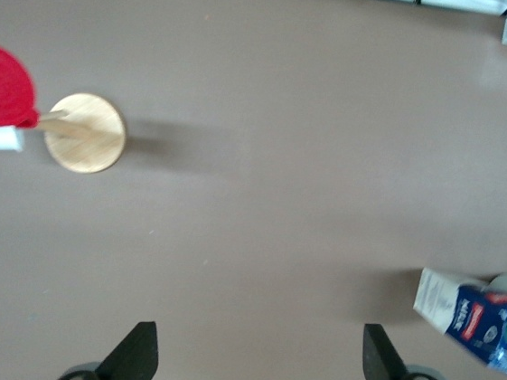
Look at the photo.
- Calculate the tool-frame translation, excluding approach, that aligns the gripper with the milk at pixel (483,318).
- right by 10.2 inches, down by 3.6 inches
